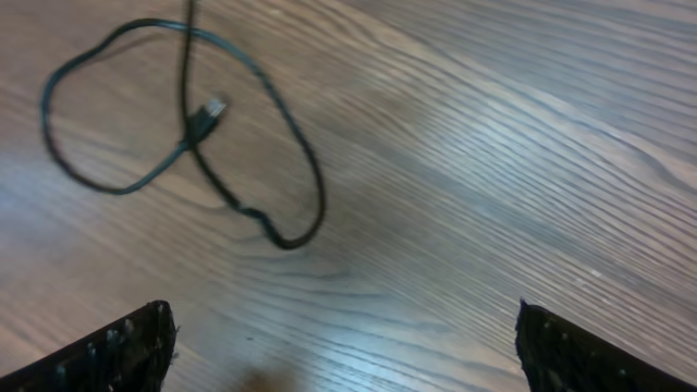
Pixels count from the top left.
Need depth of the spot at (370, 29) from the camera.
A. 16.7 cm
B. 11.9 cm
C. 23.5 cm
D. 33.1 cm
C.

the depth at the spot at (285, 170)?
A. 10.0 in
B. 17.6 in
A.

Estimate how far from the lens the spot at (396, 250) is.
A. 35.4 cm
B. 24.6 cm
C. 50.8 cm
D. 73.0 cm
B.

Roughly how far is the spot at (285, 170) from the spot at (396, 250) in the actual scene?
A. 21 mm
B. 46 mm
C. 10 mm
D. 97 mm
D.

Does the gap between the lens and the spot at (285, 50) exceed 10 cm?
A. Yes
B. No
A.

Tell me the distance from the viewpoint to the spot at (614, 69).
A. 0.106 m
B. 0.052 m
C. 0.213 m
C.

